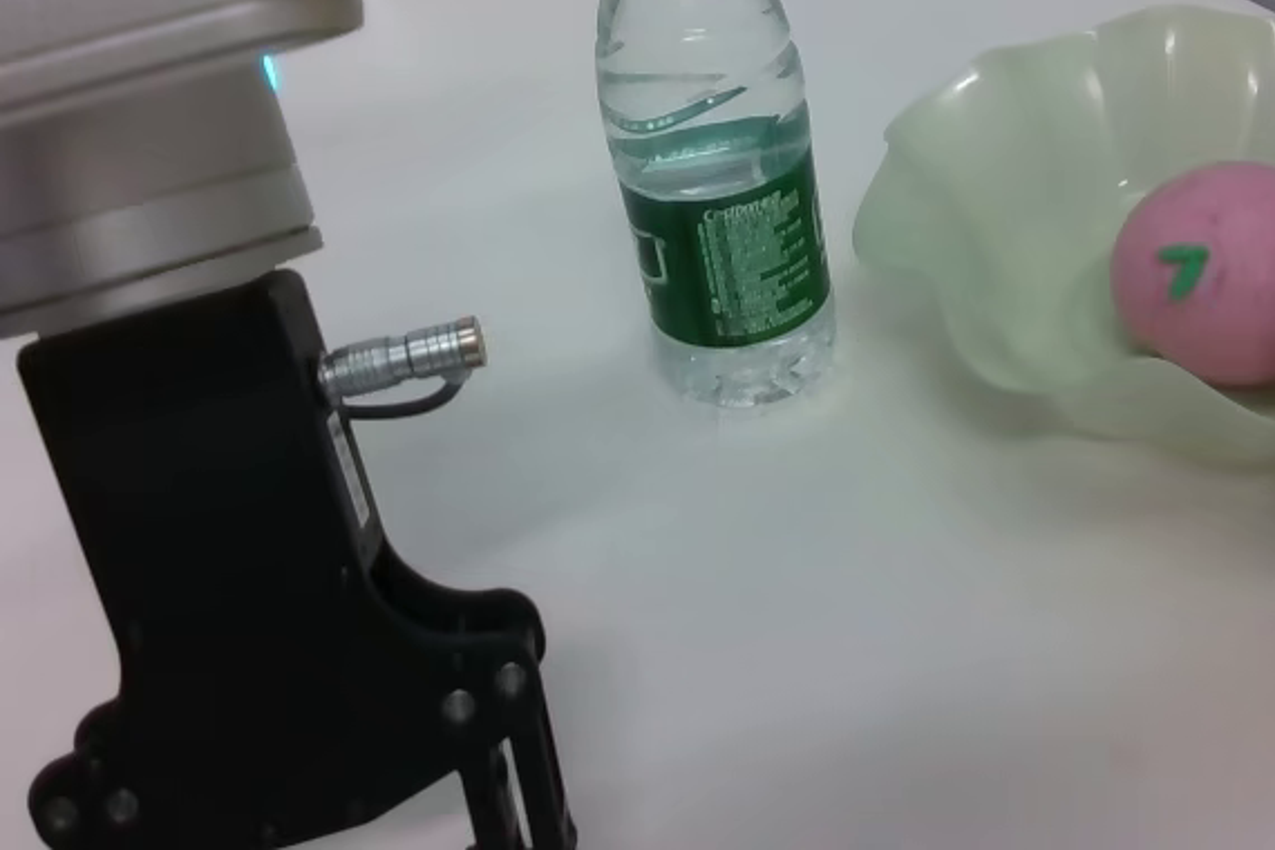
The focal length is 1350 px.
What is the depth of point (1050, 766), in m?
0.314
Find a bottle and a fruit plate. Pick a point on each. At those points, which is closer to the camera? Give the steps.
Bottle: pixel (699, 61), depth: about 36.7 cm
Fruit plate: pixel (1012, 177), depth: about 46.8 cm
Compare the depths: 36.7 < 46.8
Answer: bottle
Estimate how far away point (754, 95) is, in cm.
37.4
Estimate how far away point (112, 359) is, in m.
0.220
